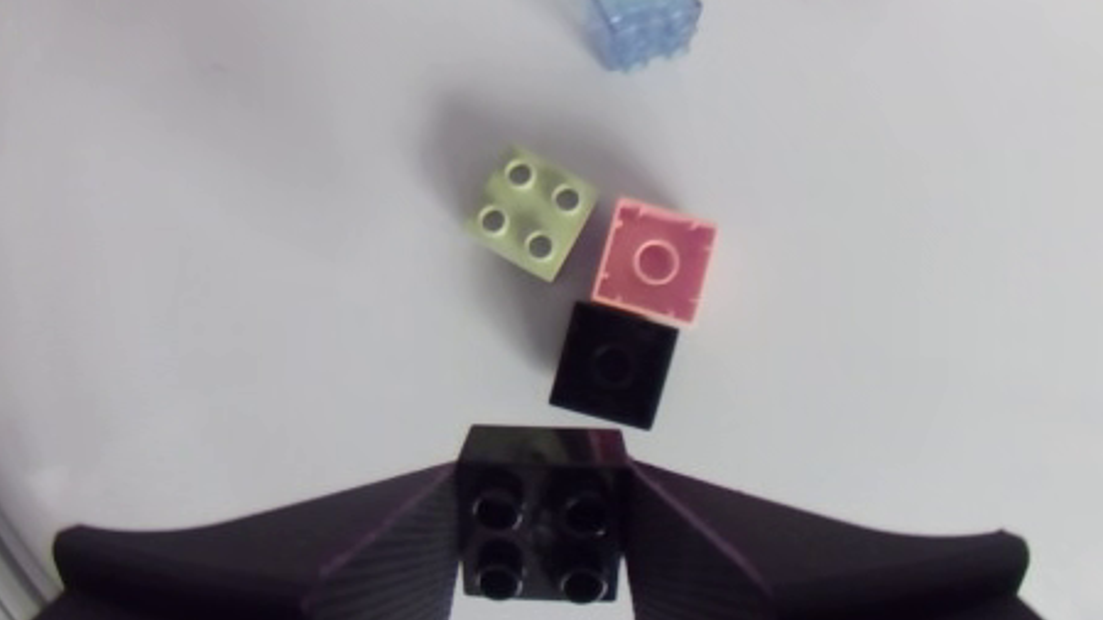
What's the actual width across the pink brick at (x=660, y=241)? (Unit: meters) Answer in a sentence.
Width-wise, the pink brick at (x=660, y=241) comes in at 0.030 m.

